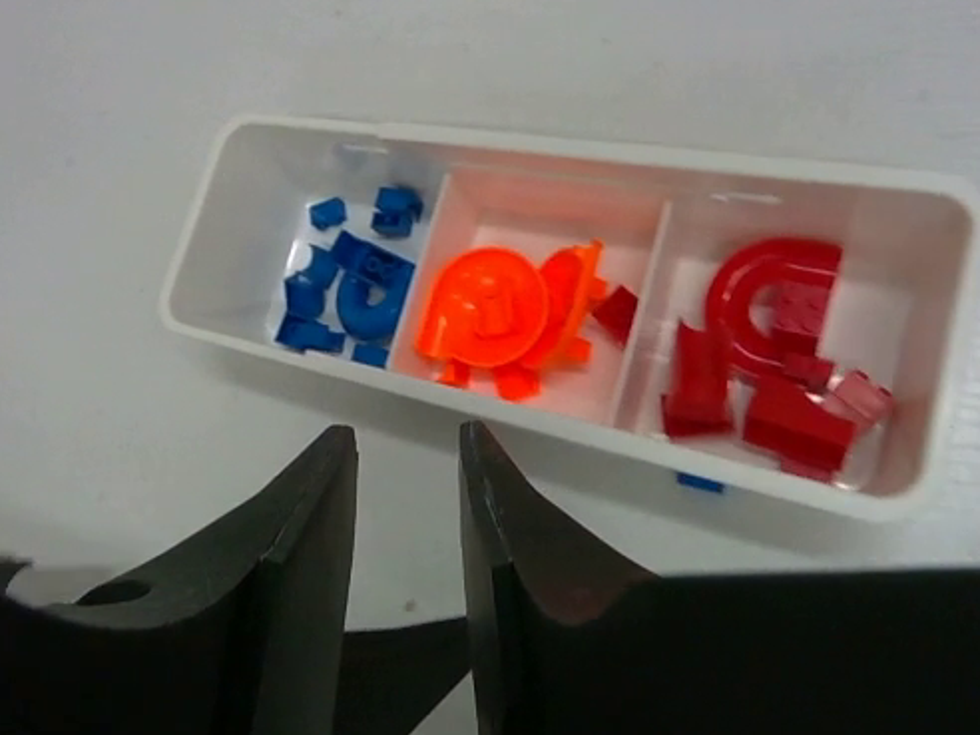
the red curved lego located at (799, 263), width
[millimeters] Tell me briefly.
37mm wide.
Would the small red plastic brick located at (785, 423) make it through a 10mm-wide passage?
no
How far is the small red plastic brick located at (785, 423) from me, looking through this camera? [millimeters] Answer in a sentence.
It's about 248mm away.
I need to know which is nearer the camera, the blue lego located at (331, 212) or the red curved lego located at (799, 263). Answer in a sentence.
The red curved lego is in front.
